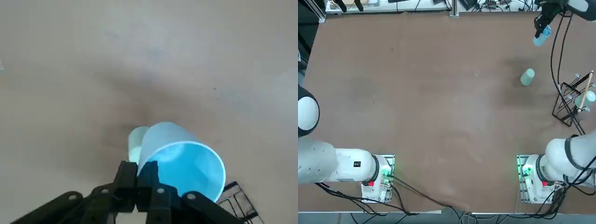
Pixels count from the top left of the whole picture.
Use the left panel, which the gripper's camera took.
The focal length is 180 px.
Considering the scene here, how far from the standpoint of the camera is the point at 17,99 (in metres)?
0.411

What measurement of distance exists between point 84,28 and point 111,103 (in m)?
0.167

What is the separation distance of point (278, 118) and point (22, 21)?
0.607 metres

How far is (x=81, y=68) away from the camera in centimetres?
39.2

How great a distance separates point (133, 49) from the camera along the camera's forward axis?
0.382m

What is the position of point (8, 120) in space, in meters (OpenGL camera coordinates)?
(-0.340, -0.016, -0.426)

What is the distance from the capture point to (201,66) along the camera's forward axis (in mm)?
393

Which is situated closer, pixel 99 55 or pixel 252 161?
pixel 99 55

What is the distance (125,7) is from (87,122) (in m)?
0.263

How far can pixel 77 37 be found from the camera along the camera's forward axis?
373 millimetres

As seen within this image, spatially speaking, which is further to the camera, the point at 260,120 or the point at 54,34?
the point at 260,120

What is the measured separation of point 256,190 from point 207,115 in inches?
10.70

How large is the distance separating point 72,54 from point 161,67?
0.192m

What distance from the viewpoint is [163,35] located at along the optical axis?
37.4 cm

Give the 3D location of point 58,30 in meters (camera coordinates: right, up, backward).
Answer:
(-0.190, 0.171, -0.369)

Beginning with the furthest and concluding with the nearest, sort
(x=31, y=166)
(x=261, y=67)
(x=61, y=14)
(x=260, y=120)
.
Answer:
(x=31, y=166), (x=260, y=120), (x=261, y=67), (x=61, y=14)

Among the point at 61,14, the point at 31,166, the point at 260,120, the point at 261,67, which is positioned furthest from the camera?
the point at 31,166

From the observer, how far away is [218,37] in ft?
1.235

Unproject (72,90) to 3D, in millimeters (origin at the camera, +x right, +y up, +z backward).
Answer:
(-177, 52, -406)

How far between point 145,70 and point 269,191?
0.470 meters

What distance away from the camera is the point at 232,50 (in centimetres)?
38.5

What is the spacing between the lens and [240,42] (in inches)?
14.93
